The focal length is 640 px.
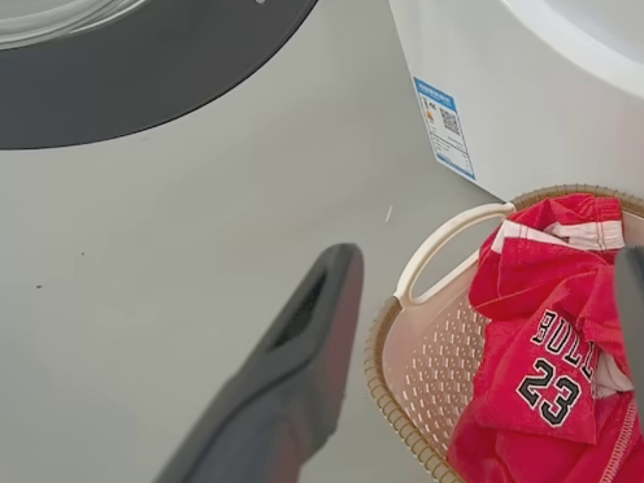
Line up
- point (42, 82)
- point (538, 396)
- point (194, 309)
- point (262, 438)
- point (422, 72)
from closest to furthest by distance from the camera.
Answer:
point (262, 438) → point (538, 396) → point (42, 82) → point (422, 72) → point (194, 309)

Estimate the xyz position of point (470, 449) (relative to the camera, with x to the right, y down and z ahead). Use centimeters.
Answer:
(10.4, 14.9, 44.7)

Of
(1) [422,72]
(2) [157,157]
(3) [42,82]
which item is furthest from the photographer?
(2) [157,157]

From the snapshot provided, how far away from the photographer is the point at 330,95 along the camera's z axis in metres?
1.000

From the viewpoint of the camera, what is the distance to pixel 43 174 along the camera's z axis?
110.4 cm

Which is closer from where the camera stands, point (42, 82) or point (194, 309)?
point (42, 82)

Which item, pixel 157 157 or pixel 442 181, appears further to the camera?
pixel 157 157

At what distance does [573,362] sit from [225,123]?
77.6cm

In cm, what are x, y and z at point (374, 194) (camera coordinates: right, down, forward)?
(6.5, -5.9, 79.8)

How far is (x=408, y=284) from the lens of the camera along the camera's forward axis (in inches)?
17.87

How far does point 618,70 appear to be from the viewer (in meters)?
0.404

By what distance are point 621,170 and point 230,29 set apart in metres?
0.319

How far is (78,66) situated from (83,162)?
61.1cm

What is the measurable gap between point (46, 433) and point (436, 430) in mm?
430

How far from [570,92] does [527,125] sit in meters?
0.080

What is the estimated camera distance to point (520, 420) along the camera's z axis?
39.6 centimetres

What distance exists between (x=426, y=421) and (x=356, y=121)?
55.2cm

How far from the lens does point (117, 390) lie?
72.0 centimetres

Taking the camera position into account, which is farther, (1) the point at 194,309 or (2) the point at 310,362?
(1) the point at 194,309

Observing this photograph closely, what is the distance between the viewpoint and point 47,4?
46.9cm

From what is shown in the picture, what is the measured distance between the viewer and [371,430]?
0.566m

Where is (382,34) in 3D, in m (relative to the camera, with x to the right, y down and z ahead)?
(0.101, -0.356, 1.082)

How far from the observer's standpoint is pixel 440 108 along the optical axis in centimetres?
65.6
